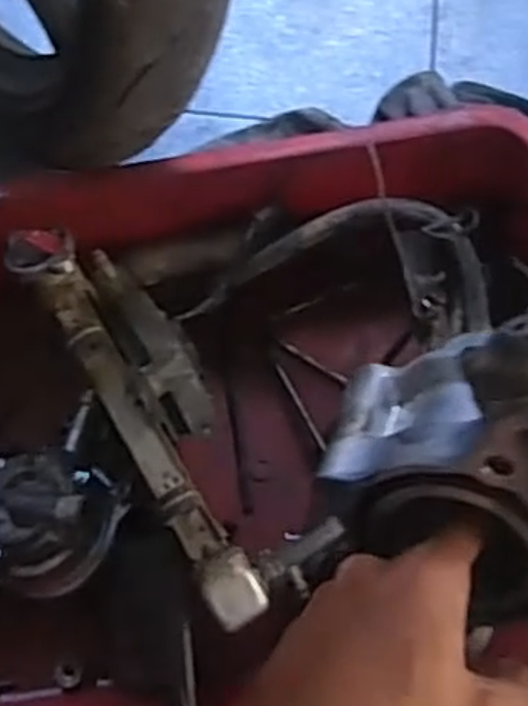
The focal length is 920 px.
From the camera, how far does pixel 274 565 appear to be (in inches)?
21.49

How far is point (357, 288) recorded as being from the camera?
71.6cm

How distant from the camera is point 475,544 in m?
0.358

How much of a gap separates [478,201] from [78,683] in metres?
0.450

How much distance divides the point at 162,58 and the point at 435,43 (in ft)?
1.320

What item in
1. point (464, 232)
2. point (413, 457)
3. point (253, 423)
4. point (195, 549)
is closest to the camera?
point (413, 457)

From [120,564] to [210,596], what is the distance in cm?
10.7

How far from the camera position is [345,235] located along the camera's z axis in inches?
28.15

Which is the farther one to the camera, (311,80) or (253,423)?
(311,80)

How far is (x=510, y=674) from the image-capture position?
0.339 m

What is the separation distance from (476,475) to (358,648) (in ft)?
0.234

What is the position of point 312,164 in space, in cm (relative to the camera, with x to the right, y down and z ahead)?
(3.3, -12.8, 61.6)

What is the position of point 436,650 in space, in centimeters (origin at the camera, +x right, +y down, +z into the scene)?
(5.7, 9.8, 31.9)

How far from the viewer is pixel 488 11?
805 millimetres

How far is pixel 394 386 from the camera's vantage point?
404mm

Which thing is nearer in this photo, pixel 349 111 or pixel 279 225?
pixel 279 225

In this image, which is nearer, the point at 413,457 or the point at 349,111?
the point at 413,457

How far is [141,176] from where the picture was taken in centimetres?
60.2

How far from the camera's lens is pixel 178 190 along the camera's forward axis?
0.612m

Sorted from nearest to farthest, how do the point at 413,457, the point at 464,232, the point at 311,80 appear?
the point at 413,457 < the point at 464,232 < the point at 311,80

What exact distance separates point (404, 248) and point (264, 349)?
160 millimetres

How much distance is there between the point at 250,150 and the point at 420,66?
0.247 meters

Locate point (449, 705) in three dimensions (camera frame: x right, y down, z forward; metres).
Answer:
(0.060, 0.114, 0.315)
